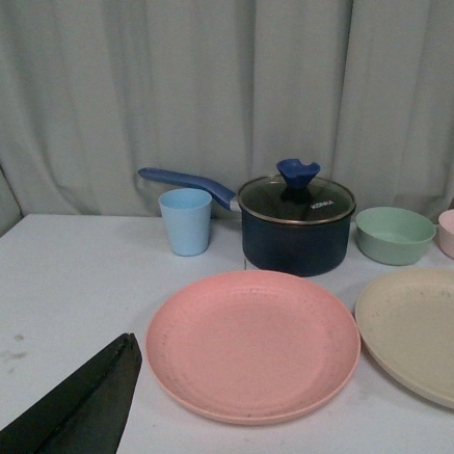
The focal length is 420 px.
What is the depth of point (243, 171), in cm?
67.0
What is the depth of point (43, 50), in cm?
56.8
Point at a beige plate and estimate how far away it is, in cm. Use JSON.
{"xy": [424, 319], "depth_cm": 50.2}
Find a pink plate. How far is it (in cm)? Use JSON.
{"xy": [251, 347], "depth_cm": 46.4}
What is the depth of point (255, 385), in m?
0.416
